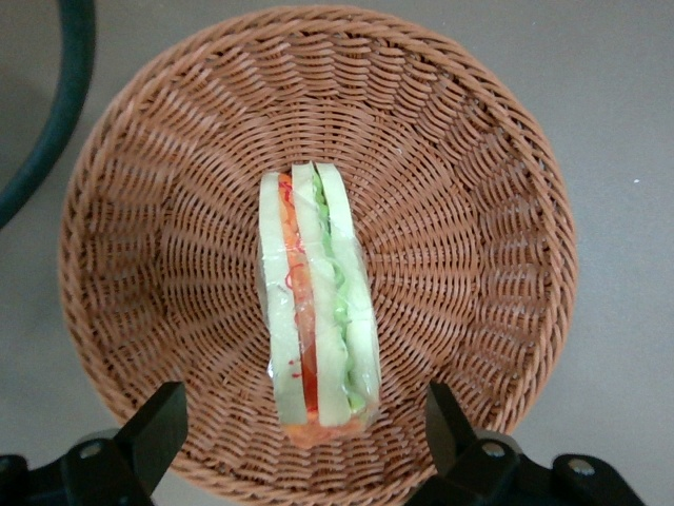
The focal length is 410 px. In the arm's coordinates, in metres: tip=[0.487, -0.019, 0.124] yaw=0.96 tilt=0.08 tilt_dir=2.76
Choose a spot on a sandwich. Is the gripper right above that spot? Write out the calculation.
Sandwich: pixel (315, 323)
Spot straight below the gripper: (312, 377)
Gap right in the picture: about 0.001 m
Gap up in the picture: about 0.021 m
Picture right, in the arm's axes = (cos(yaw), sin(yaw)) = (cos(0.96), sin(0.96)) = (0.574, 0.819)
Picture up, in the arm's axes = (-sin(yaw), cos(yaw)) = (-0.819, 0.574)
Move = gap right * picture right + gap up * picture up = 0.001 * (0.574, 0.819) + 0.021 * (-0.819, 0.574) = (-0.017, 0.013) m
Goal = tip + move = (0.487, -0.019) + (-0.017, 0.013) = (0.470, -0.006) m
Length of the move = sqrt((-0.017)^2 + 0.013^2) = 0.021 m
Lined up (within 0.02 m)? 0.021 >= 0.02, so no
